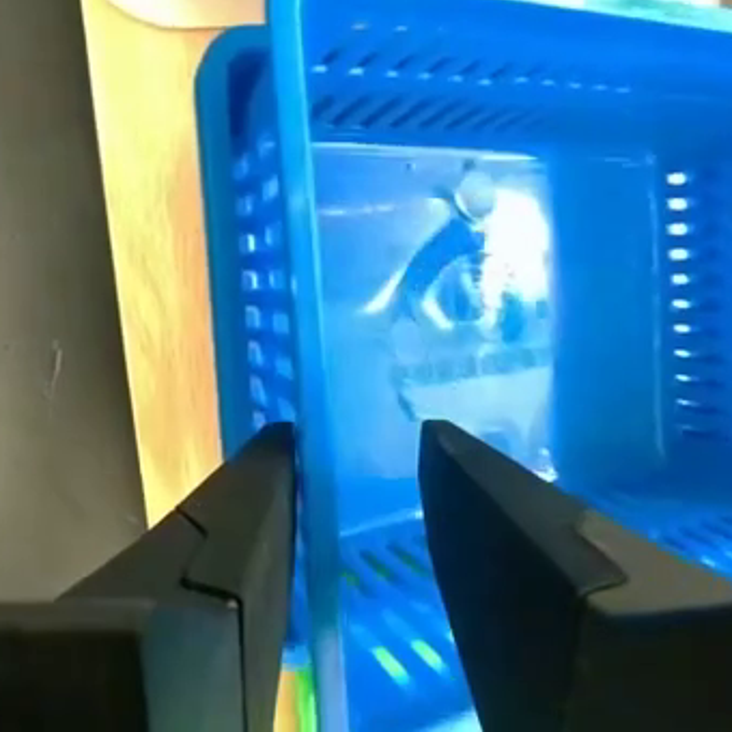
range to the top blue basket at (595, 280) from gripper tips: 15.8 centimetres
